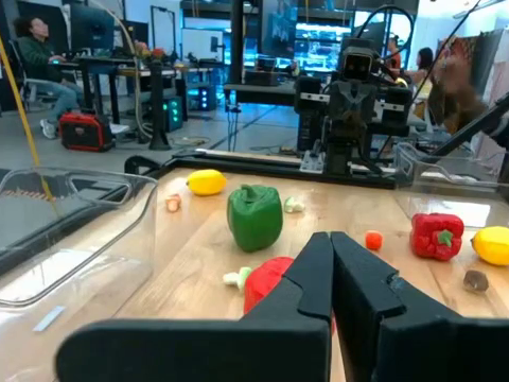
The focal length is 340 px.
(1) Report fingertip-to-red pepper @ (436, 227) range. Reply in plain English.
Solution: Approximately 40.2 centimeters.
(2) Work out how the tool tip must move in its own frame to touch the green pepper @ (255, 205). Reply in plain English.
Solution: Move the gripper 6.4 centimeters to the left, 10.8 centimeters down and 31.1 centimeters forward.
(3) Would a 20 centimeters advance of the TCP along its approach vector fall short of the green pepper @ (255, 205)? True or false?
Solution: true
